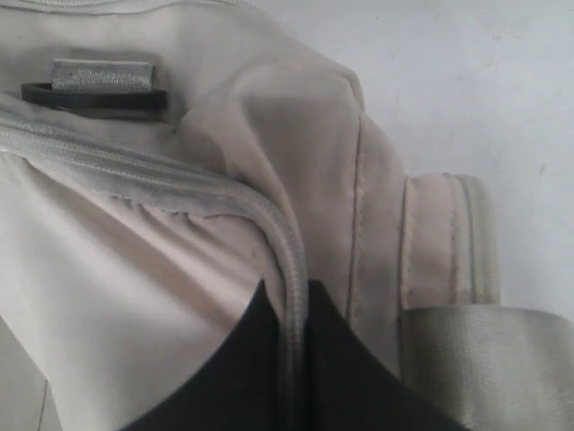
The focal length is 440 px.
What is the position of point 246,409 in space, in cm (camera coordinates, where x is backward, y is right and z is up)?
(-6.4, -0.6, -3.1)

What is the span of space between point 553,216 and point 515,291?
5.1 centimetres

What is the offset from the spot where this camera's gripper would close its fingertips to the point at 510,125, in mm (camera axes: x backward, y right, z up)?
(-152, 135, 75)

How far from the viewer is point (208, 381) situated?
73mm

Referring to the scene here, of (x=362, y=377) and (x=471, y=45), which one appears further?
(x=471, y=45)

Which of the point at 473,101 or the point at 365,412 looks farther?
the point at 473,101

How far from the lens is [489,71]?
0.963 feet

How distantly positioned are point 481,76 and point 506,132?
47 mm

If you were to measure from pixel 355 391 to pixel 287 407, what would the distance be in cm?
2.6

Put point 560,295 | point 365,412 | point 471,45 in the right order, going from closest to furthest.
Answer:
point 365,412 → point 560,295 → point 471,45

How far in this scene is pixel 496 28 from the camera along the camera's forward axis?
31.0 cm

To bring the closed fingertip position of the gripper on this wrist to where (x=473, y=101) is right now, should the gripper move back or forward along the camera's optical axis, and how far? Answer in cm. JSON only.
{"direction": "forward", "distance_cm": 16.5}

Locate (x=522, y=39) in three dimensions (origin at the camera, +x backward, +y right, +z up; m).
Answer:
(-0.301, 0.160, 0.105)

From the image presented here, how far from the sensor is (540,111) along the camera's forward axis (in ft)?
0.89

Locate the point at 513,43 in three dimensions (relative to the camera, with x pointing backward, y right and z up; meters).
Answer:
(-0.301, 0.154, 0.102)

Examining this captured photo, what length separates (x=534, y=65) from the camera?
0.29 meters

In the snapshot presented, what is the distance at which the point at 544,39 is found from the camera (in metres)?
0.30

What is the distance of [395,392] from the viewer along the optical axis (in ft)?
0.23

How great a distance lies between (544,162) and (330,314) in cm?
21.7

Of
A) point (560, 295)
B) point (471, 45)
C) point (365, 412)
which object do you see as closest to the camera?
point (365, 412)

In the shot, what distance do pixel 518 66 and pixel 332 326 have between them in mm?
269

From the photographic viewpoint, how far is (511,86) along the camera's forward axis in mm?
285

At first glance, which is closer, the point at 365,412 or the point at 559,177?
the point at 365,412

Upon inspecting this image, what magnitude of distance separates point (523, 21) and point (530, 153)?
10.8cm

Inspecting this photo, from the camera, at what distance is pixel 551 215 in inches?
9.44

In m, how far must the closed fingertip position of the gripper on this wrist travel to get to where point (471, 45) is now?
0.26
